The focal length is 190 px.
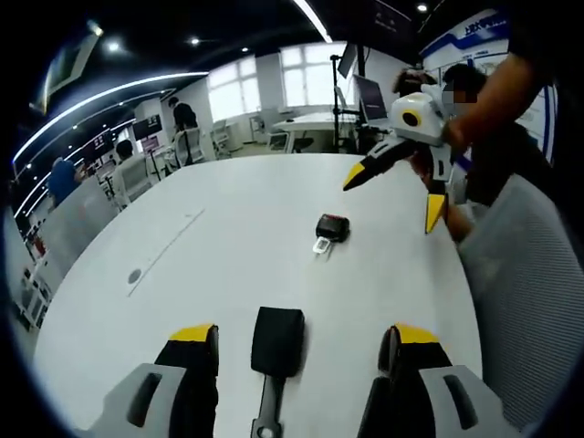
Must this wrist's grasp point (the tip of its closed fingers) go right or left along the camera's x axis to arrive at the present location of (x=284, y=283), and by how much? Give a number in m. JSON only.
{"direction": "left", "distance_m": 0.027}

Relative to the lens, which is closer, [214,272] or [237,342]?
[237,342]

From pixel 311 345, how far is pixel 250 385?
0.084m

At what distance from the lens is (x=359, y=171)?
0.791 ft

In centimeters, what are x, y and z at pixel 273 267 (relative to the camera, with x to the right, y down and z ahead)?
(-4.1, 5.2, 28.5)

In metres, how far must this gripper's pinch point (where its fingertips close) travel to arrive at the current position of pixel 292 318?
0.081

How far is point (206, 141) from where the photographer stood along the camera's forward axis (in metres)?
3.105

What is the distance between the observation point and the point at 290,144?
2.038 metres

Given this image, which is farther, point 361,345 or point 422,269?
point 422,269

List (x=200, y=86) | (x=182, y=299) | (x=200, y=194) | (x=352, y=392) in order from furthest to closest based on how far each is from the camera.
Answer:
(x=200, y=86) → (x=200, y=194) → (x=182, y=299) → (x=352, y=392)

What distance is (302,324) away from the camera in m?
0.194

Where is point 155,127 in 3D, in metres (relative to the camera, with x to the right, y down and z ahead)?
(-2.617, -1.908, 2.333)

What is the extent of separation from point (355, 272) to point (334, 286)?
4.0 cm

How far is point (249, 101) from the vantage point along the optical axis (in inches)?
147.74

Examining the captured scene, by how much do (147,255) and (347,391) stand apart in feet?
1.476

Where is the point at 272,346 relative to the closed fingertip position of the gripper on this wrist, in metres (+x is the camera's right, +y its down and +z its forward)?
(-0.032, 0.056, 0.054)

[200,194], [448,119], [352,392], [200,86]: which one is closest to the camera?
[352,392]

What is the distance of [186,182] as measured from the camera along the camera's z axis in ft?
2.176

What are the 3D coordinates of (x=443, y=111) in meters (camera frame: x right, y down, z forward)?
(0.182, -0.155, 0.157)

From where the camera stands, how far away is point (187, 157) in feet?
7.283

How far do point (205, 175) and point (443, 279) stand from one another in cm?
80.3

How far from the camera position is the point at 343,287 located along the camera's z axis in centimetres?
24.7

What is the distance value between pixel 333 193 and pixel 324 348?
0.342 metres

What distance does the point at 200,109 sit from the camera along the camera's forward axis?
3.977m

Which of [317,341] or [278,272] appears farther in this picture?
[278,272]

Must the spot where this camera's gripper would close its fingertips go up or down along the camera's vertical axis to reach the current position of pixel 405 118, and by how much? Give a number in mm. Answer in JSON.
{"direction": "up", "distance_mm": 208}

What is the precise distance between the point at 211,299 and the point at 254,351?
0.117 metres
